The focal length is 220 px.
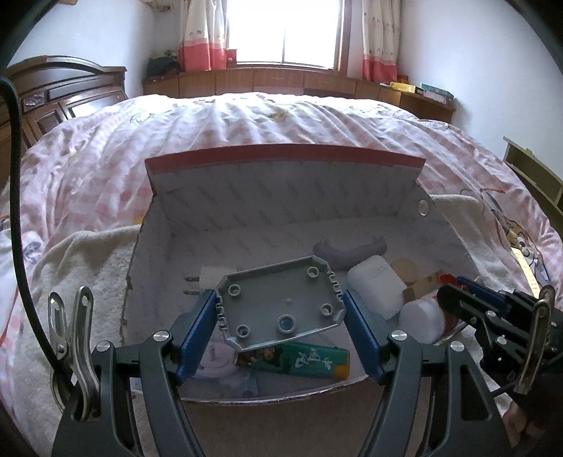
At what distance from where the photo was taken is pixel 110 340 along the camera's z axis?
127 millimetres

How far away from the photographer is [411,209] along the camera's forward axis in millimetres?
227

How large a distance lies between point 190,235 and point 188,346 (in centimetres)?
16.0

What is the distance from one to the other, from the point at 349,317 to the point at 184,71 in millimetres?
2519

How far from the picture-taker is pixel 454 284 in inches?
4.95

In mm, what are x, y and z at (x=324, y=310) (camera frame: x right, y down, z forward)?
(23, 40, 111)

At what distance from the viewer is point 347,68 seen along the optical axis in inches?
79.95

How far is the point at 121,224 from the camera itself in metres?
0.231

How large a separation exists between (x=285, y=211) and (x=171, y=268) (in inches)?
4.97

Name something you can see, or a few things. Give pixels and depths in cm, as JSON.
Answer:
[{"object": "open cardboard box", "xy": [155, 253], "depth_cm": 16.3}, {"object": "grey plastic plate", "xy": [278, 302], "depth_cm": 11.3}, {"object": "pink checked bedspread", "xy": [246, 120], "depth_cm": 36.8}, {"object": "green tube", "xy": [305, 362], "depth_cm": 11.9}, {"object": "white plug", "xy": [208, 278], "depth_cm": 15.1}, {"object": "white container", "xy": [376, 285], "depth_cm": 16.0}]

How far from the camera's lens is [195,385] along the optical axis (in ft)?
0.386

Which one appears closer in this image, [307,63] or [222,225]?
[222,225]

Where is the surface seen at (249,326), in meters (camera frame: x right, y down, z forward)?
(-0.017, 0.047, 0.106)

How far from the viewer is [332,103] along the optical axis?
1.019 m

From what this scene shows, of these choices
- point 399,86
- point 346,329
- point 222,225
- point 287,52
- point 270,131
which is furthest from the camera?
point 287,52

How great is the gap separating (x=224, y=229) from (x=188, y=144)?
21.4cm

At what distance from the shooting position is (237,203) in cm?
20.1

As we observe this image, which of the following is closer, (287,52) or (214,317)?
(214,317)
